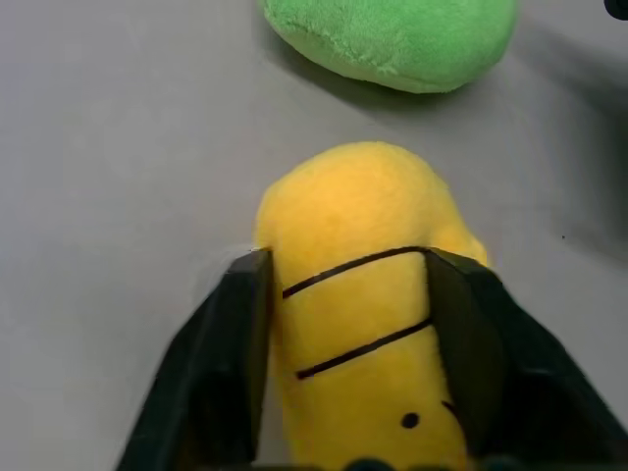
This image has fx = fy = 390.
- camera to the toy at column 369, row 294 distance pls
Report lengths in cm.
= 9.1
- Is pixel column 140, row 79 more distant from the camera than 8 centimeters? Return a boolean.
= True
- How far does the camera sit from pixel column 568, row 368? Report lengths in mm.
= 64
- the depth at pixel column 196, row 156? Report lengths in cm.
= 13.8
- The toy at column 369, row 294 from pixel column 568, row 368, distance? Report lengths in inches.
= 1.6
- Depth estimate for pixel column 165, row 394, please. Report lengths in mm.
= 61
